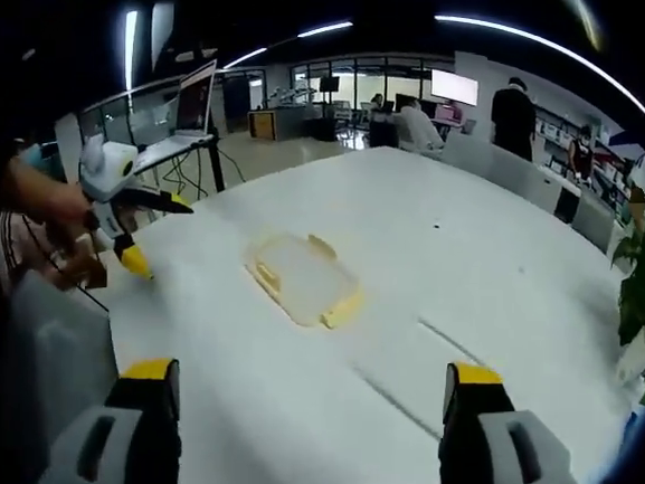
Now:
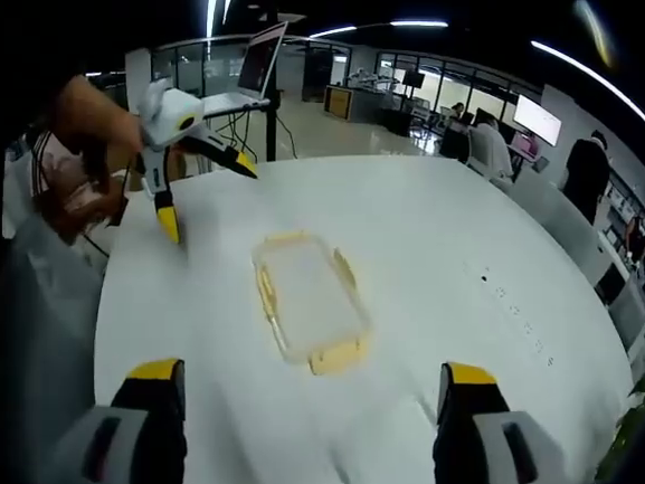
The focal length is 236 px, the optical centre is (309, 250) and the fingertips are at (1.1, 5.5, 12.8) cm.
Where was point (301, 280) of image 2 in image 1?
[290, 265]
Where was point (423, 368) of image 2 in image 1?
[419, 301]
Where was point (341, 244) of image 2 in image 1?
[313, 231]
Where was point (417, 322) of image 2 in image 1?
[397, 270]
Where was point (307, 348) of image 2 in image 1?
[315, 312]
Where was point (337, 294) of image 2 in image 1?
[323, 267]
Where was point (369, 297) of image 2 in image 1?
[352, 263]
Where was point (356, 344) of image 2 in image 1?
[354, 297]
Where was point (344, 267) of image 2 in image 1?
[322, 245]
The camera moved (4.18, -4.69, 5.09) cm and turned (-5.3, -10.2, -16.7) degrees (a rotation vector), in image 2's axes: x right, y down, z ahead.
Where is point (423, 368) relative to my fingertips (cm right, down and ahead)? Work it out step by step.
Match in image 1: (419, 301)
Lens distortion: too large to triangulate
Depth by eye ≈ 21.8 cm
Right of the camera ≈ 12.7 cm
Down from the camera ≈ 13.2 cm
Offset = (right, down, depth) - fingertips = (12.7, 13.2, 21.8) - (1.1, 5.5, 12.8) = (11.6, 7.7, 9.0) cm
Between the fingers? no
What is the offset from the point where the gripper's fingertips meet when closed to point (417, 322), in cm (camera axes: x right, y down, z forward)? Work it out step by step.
Match in image 1: (397, 270)
Lens distortion: too large to triangulate
Depth by eye ≈ 26.3 cm
Right of the camera ≈ 13.5 cm
Down from the camera ≈ 9.0 cm
Offset = (right, down, depth) - fingertips = (13.5, 9.0, 26.3) - (1.1, 5.5, 12.8) = (12.4, 3.5, 13.5) cm
Between the fingers? no
